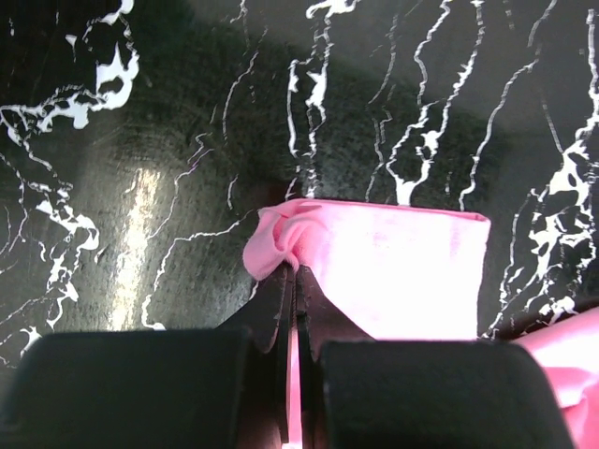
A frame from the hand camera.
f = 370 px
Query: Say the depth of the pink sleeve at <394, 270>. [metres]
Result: roughly 0.198 metres
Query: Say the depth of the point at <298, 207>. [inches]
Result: roughly 7.2 inches
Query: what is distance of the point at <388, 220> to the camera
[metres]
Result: roughly 0.191 metres
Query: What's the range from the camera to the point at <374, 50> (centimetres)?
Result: roughly 17.5 centimetres
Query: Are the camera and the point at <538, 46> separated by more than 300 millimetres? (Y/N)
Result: N
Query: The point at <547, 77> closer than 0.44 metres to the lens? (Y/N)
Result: Y
